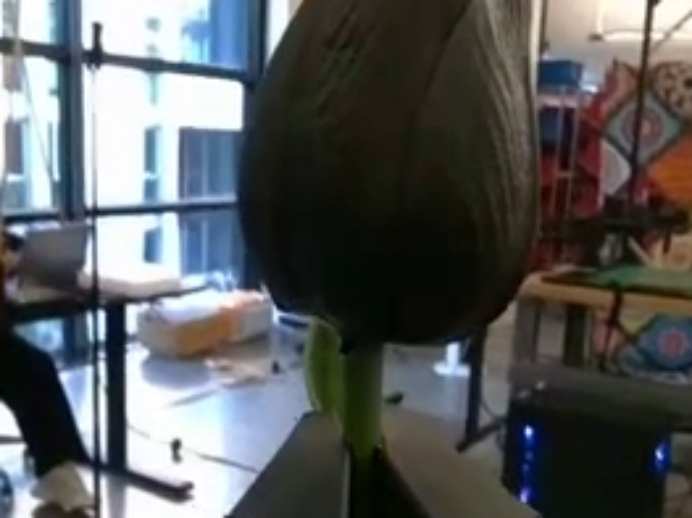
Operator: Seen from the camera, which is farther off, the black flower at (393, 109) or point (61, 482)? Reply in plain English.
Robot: That's point (61, 482).
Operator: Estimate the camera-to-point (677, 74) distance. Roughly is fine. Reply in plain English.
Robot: I'd say 4.8 meters.
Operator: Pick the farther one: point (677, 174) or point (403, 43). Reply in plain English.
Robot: Point (677, 174) sits farther back.
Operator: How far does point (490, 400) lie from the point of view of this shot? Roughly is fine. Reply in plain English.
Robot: Point (490, 400) sits about 3.8 meters away.
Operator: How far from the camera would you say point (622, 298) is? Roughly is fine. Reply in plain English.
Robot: Depth: 2.7 meters.
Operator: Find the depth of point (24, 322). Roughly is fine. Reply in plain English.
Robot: Estimated at 2.4 meters.
